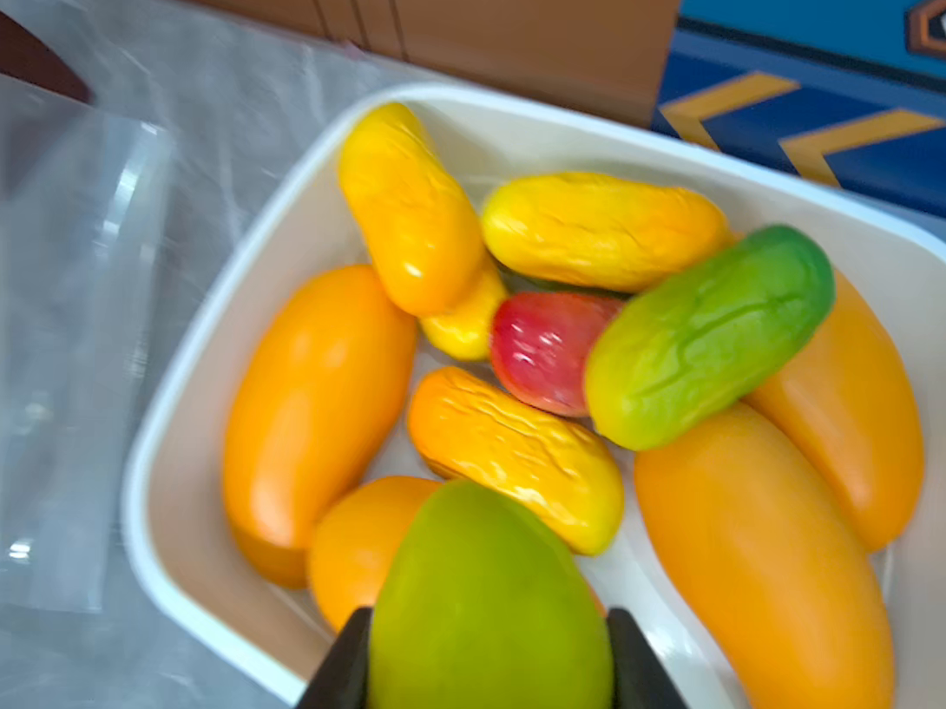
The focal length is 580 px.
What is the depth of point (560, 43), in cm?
40.0
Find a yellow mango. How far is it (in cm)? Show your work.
Position in the image: (583, 229)
Endpoints: (598, 287), (613, 177)
Span in the image = √((613 - 598)² + (287 - 177)²) = 111 px
True span ≈ 5.0 cm
Depth = focal length × true span / span in the image = 580 × 5.0 / 111 = 26.1 cm
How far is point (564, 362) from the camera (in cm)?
28.1
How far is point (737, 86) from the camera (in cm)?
37.5
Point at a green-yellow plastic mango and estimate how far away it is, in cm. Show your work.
Position in the image: (705, 334)
Endpoints: (589, 409), (828, 261)
Span in the image = √((828 - 589)² + (409 - 261)²) = 281 px
True span ≈ 11.8 cm
Depth = focal length × true span / span in the image = 580 × 11.8 / 281 = 24.4 cm
